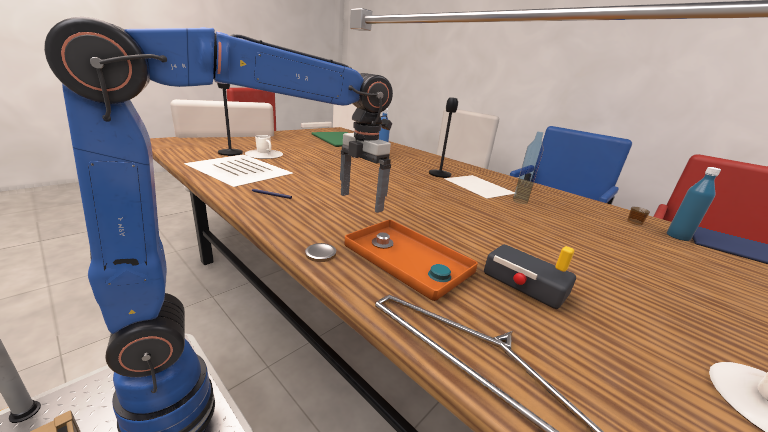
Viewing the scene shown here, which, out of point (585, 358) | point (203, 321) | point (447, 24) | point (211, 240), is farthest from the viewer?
point (447, 24)

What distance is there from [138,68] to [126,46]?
0.103ft

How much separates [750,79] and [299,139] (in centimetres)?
286.4

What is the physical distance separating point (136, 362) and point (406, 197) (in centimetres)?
90.5

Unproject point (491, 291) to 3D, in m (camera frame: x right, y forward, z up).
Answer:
(0.244, 0.733, -0.172)

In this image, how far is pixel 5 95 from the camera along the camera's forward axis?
8.159 feet

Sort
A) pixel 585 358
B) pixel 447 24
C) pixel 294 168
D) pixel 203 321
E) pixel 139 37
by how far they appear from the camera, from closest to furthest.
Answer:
pixel 139 37 → pixel 585 358 → pixel 294 168 → pixel 203 321 → pixel 447 24

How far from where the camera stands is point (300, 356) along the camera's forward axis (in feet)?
4.75

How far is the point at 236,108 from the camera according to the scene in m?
1.81

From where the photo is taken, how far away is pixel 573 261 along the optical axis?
2.948 ft

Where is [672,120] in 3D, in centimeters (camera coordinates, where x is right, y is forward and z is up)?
(208.8, 233.4, 69.1)

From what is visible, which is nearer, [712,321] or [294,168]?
[712,321]

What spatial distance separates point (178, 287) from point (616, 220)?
2.13 meters

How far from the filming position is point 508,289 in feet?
2.45

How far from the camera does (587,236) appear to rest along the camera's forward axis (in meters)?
1.06

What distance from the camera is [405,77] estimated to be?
385.2 cm

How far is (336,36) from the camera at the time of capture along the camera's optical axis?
14.229 ft

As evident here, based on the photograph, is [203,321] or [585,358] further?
[203,321]

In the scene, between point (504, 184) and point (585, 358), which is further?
point (504, 184)

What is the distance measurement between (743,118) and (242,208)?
10.009 ft

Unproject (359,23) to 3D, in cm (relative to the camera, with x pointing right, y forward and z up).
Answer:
(-8.1, 107.0, 63.9)

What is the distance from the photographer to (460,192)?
1348 millimetres

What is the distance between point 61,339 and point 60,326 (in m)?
0.10
